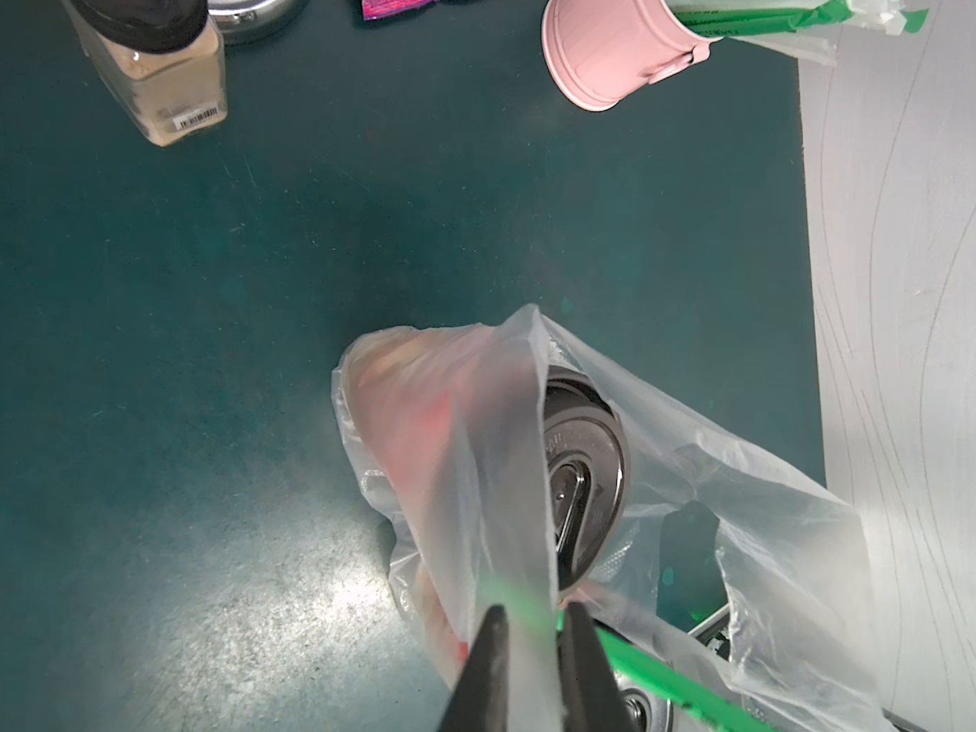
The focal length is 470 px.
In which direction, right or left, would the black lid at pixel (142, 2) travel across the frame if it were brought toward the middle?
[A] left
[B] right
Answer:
[B] right
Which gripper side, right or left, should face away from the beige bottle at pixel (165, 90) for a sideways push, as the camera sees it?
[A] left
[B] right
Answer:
[B] right
